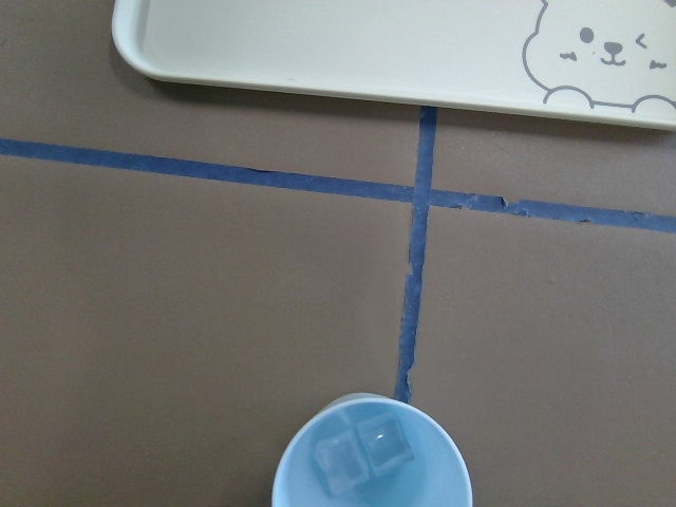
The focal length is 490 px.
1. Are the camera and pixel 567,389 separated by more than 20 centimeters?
Yes
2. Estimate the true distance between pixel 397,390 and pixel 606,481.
12.5 centimeters
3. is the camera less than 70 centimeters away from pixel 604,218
Yes
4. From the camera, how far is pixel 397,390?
27.4 centimeters
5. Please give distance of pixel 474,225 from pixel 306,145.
11.0 centimeters
